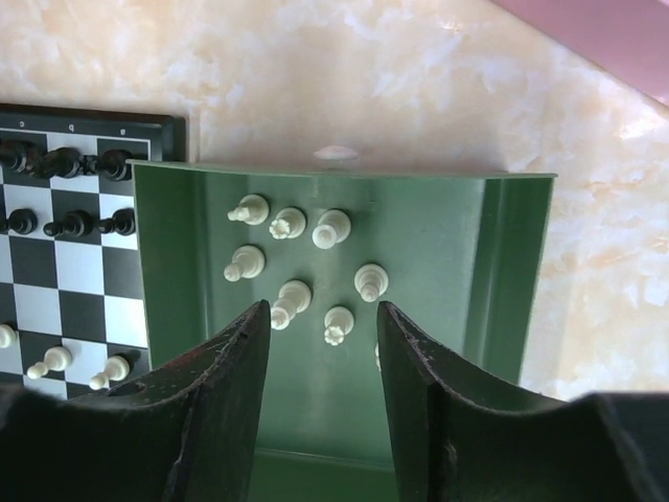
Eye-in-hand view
Would a small leftward shift of the gripper, as seen by the wrist camera, take it away from or toward the black pawn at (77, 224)?
Toward

Pushing it toward the image centre, which direction does the black pawn go: left or right?
Right

